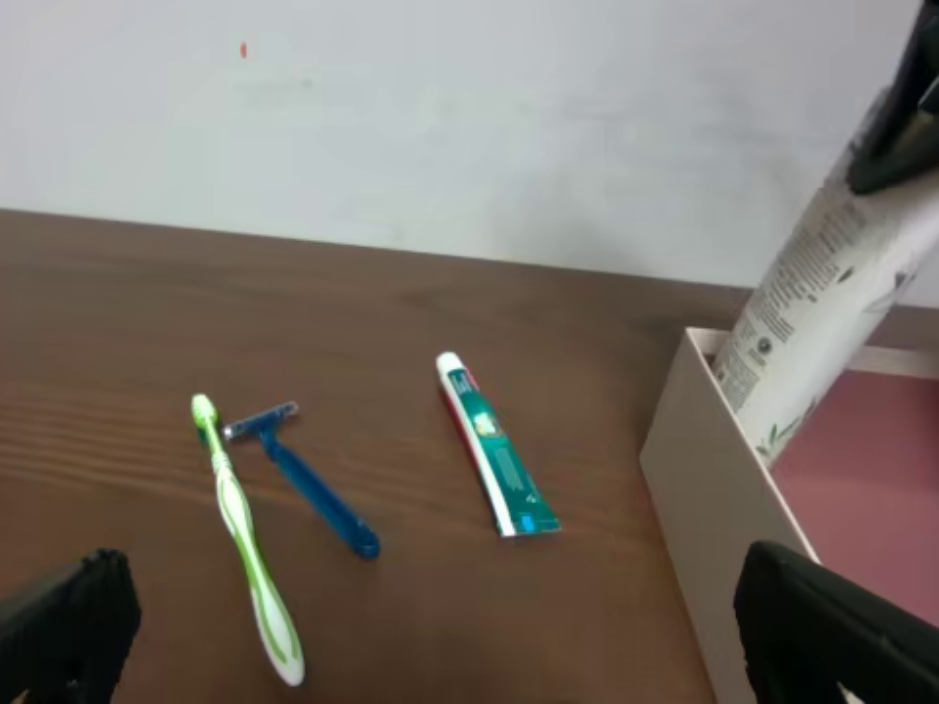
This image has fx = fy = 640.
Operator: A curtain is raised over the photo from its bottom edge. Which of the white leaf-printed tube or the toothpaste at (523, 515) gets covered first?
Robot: the toothpaste
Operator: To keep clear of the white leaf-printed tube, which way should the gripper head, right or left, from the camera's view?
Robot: left
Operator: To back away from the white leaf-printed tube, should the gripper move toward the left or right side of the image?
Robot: left
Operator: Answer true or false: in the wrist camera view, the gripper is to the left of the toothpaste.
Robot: true
